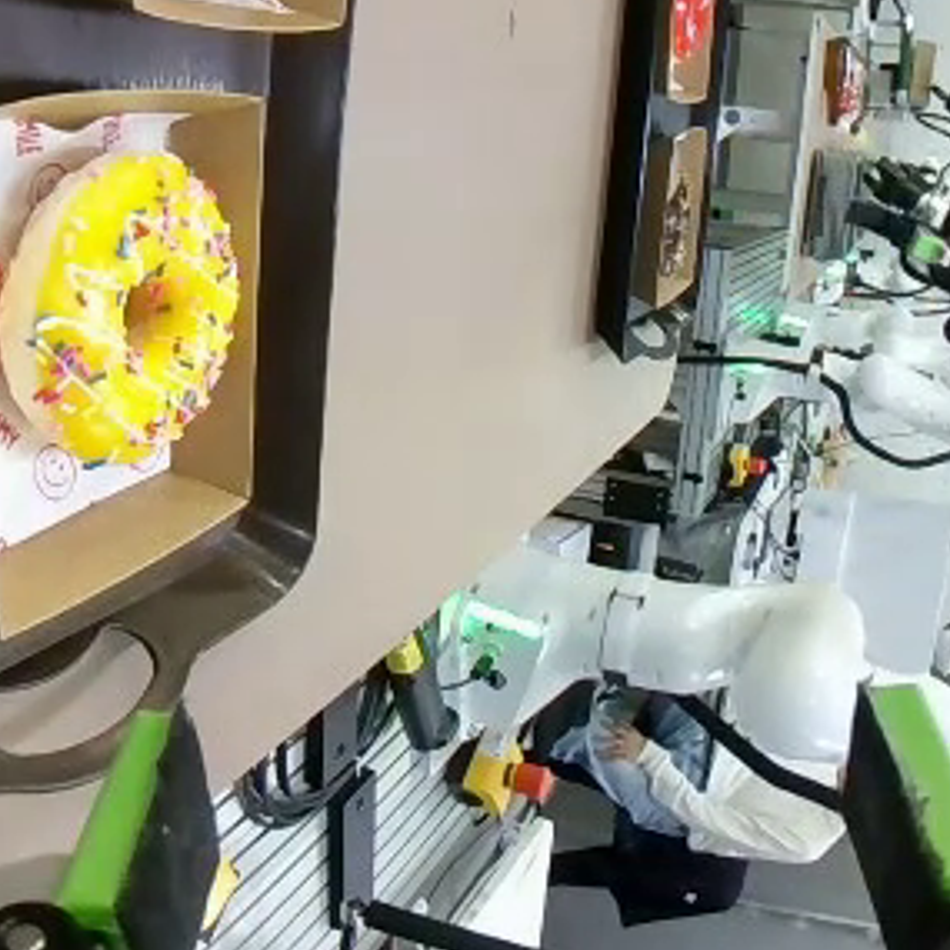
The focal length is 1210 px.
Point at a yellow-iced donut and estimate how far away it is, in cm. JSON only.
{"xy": [121, 291], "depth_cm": 33.1}
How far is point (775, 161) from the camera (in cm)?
271.0
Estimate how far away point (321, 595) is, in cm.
56.5
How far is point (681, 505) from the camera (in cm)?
276.1
